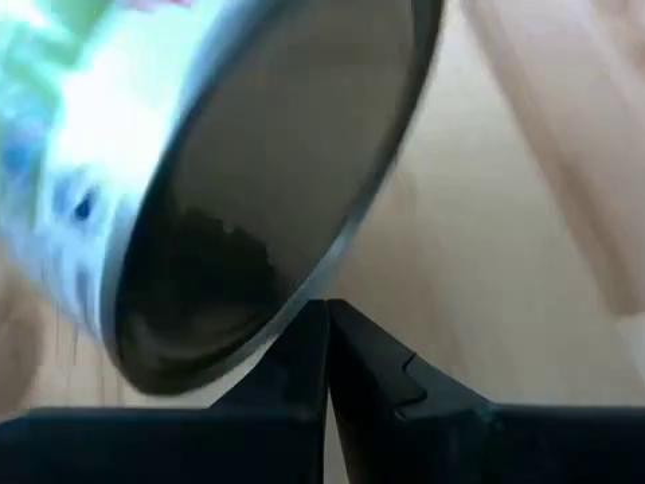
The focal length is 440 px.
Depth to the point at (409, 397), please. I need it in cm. Estimated at 6.1 centimeters.
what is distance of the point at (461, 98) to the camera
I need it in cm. It's 14.2 centimeters away.
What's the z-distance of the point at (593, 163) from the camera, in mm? 132 millimeters from the camera.
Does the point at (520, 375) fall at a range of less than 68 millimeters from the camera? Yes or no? no
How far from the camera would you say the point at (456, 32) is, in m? Around 0.154 meters.
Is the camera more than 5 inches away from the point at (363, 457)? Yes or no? no
